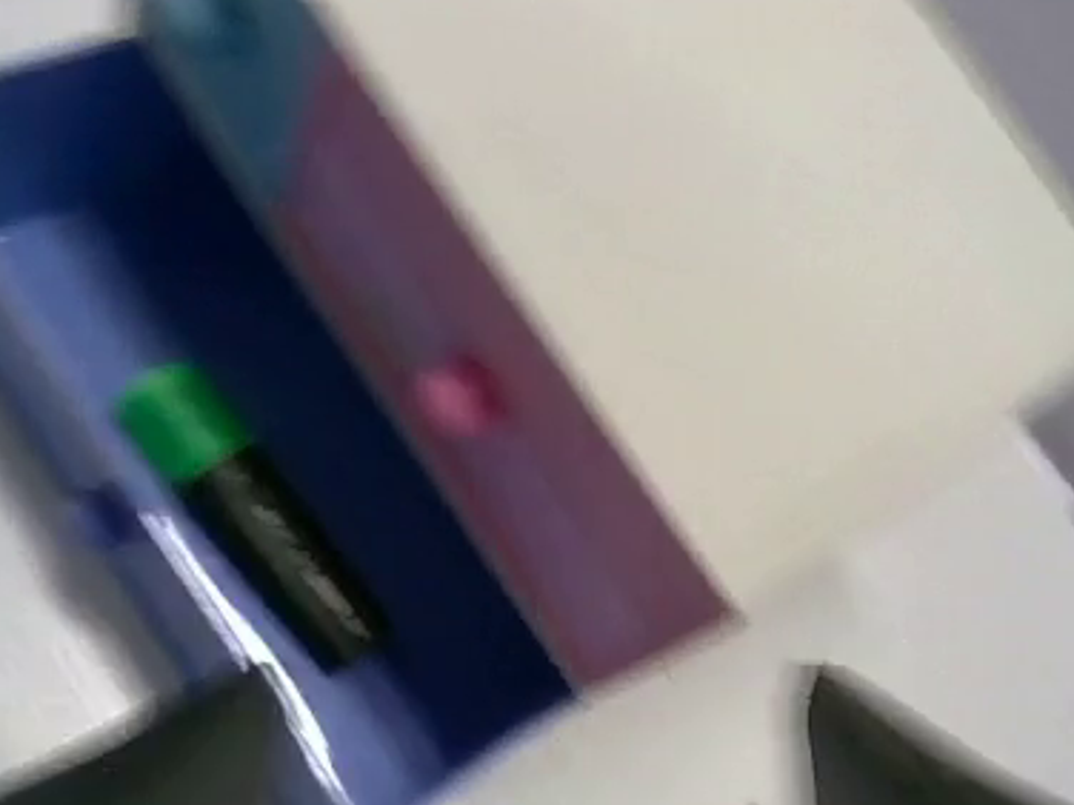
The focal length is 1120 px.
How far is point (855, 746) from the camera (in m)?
0.111
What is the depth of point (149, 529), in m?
0.266
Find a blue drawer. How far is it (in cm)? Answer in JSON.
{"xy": [89, 252], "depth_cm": 35.8}
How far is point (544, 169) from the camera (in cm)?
23.5
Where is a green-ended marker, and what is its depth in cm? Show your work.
Location: (172, 415)
Edge pixels: (143, 375), (360, 655)
Size in pixels = sqrt((360 - 143)^2 + (655 - 375)^2) = 354 px
True size ≈ 10.5 cm
Depth = focal length * true size / size in pixels = 1120 * 10.5 / 354 = 33.2 cm
